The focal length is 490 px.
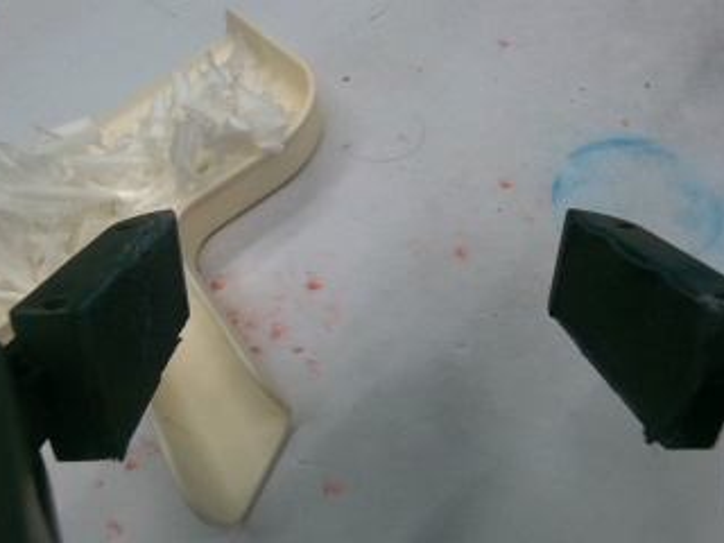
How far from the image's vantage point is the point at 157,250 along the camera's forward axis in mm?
88

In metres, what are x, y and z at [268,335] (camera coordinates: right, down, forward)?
(-0.028, 0.019, 0.145)

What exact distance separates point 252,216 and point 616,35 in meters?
0.151

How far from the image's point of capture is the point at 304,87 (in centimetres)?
17.5

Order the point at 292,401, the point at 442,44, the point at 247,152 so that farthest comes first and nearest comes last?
the point at 442,44, the point at 247,152, the point at 292,401

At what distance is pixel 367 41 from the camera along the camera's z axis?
8.35 inches

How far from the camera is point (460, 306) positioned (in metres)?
0.139

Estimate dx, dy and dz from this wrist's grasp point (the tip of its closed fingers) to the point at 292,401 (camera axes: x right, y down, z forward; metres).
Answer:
(-0.020, 0.040, 0.025)

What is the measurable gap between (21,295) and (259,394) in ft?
0.278

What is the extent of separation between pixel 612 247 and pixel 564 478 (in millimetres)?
58

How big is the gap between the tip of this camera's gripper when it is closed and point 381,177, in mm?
68

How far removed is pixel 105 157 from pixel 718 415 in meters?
0.175

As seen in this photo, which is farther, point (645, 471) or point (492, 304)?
point (492, 304)

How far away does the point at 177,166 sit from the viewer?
147mm

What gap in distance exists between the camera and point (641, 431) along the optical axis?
0.115 metres

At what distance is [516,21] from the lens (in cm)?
20.1

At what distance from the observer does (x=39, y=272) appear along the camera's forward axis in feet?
0.500

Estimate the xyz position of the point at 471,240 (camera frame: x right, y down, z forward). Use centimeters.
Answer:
(3.3, -0.9, 15.0)

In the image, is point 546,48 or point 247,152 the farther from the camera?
point 546,48

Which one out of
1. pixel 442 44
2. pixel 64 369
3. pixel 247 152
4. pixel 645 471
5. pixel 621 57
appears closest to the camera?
pixel 64 369

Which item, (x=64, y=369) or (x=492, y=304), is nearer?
(x=64, y=369)

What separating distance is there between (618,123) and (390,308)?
9.9 cm

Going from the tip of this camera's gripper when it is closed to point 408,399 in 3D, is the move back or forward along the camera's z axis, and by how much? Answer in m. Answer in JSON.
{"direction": "forward", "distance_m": 0.020}

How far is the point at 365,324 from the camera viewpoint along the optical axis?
141 mm

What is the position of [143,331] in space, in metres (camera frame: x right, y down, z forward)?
(-0.037, 0.010, 0.082)

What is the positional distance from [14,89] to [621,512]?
312 millimetres

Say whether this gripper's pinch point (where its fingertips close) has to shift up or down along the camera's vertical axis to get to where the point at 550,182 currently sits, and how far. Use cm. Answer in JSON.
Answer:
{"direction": "up", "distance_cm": 2.4}
